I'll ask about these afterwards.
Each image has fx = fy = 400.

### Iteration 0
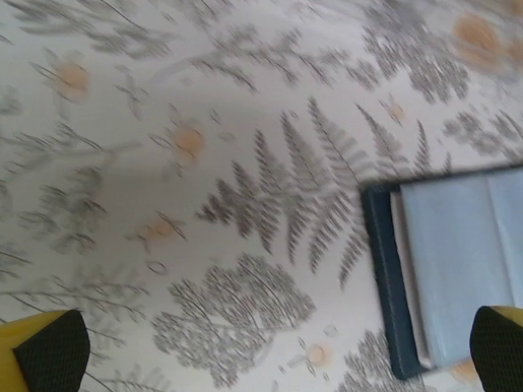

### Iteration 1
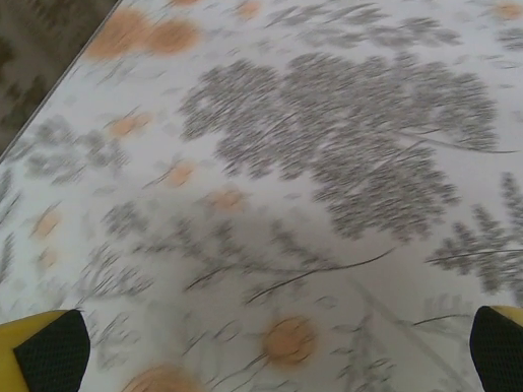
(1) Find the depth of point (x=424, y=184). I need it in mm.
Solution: about 171 millimeters
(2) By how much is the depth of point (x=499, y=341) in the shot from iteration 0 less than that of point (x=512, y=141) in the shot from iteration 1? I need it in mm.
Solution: 90 millimeters
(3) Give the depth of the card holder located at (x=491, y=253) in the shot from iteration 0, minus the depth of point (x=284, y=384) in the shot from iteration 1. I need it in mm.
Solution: 79 millimeters
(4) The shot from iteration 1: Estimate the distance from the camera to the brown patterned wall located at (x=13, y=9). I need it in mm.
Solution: about 259 millimeters
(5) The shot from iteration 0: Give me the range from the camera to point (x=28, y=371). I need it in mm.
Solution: about 76 millimeters
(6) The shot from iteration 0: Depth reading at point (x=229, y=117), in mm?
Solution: about 198 millimeters
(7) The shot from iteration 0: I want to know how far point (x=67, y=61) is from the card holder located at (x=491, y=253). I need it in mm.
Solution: about 245 millimeters
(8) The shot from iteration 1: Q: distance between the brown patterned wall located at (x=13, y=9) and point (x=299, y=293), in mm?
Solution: about 262 millimeters
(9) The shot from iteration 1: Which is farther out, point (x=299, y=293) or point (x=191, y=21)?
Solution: point (x=191, y=21)
